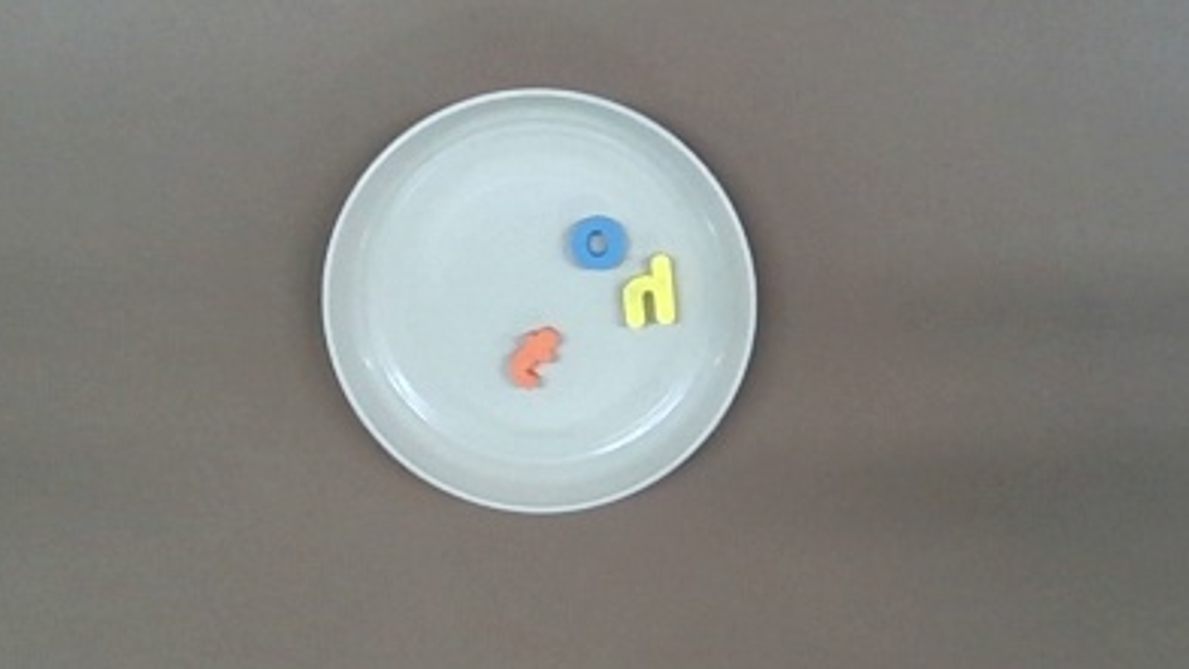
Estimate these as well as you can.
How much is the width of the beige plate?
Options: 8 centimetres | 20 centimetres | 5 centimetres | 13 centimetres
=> 20 centimetres
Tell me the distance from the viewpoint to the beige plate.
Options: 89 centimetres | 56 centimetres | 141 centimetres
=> 56 centimetres
